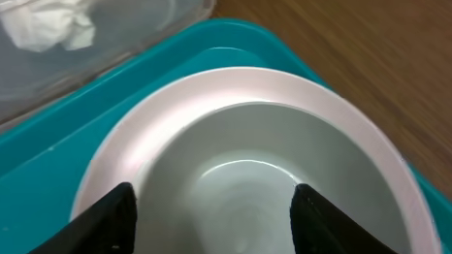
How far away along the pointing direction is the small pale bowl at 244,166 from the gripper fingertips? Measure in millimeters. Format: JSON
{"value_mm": 81}
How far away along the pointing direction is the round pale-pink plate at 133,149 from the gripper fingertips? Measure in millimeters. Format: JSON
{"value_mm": 75}
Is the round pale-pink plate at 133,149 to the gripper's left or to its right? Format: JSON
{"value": "left"}
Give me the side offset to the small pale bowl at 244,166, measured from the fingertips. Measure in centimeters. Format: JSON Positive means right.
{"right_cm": 1.9}
